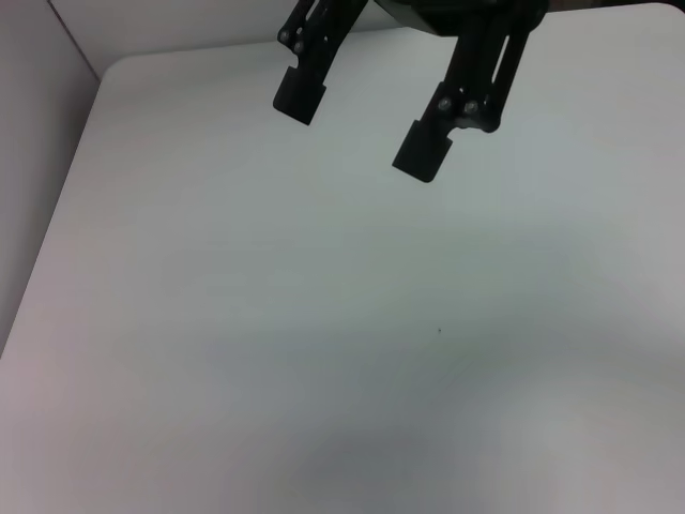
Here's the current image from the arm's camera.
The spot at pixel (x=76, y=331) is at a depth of 54.7 centimeters.
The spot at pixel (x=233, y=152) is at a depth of 59.9 centimeters.
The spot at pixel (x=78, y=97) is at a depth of 73.1 centimeters.
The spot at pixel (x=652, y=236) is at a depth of 51.4 centimeters.
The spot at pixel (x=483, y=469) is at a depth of 46.5 centimeters.
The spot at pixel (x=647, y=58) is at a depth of 57.7 centimeters.
